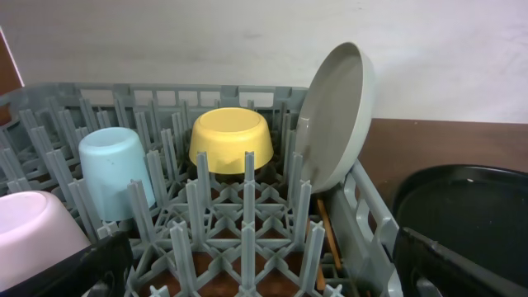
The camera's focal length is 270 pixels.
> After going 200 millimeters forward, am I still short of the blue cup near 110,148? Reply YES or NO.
NO
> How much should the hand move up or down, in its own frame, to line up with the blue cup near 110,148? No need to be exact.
41 millimeters down
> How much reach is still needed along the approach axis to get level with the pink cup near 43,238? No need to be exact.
about 62 millimeters
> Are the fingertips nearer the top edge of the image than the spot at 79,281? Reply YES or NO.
YES
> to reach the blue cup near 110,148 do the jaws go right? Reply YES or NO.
NO
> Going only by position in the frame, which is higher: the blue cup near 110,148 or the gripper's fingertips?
the blue cup near 110,148
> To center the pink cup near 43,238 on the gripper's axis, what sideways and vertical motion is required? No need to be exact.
147 millimeters left / 59 millimeters down
